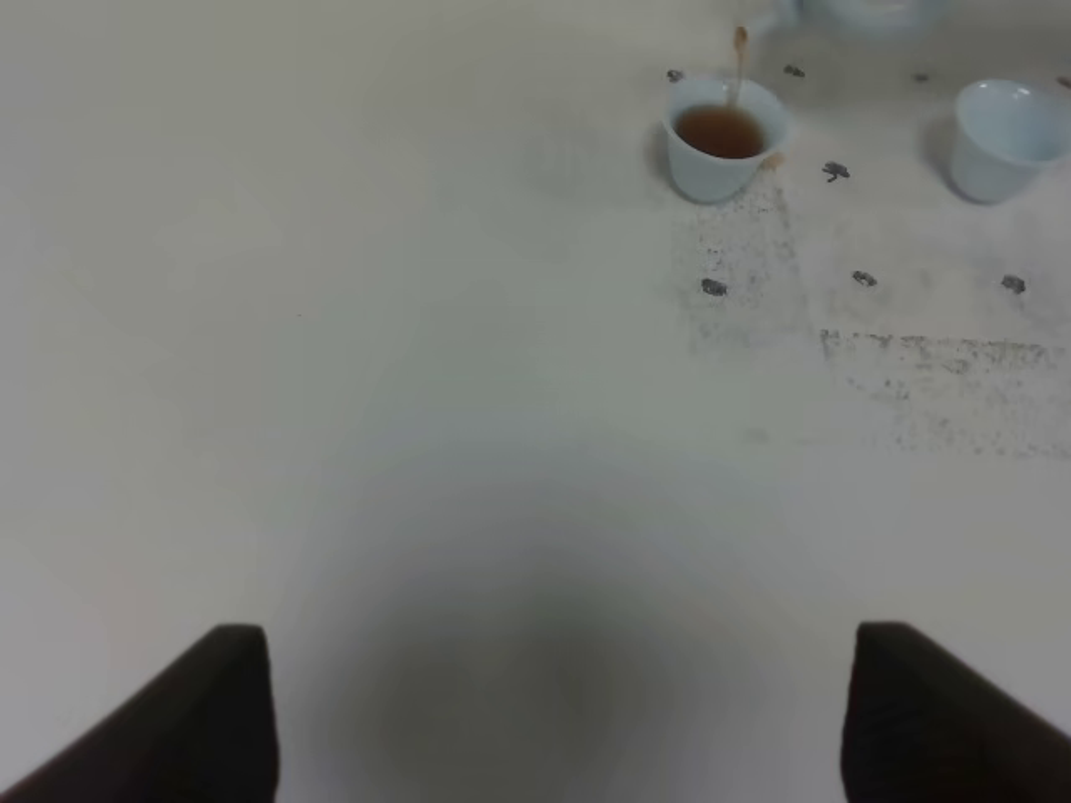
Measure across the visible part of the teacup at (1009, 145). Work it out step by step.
Real size ≈ 5.8 cm
Endpoints: (1004, 200), (1017, 82)
Apparent size = √((1017 - 1004)² + (200 - 82)²) = 119 px
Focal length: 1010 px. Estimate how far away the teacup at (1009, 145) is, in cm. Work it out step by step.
Distance from the camera = focal length × real size / apparent size = 1010 × 5.8 / 119 = 49.2 cm
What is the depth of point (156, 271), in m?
0.43
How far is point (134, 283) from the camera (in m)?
0.43
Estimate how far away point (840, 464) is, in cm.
40.2
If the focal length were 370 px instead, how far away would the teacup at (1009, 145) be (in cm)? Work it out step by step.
Distance from the camera = focal length × real size / apparent size = 370 × 5.8 / 119 = 18.0 cm
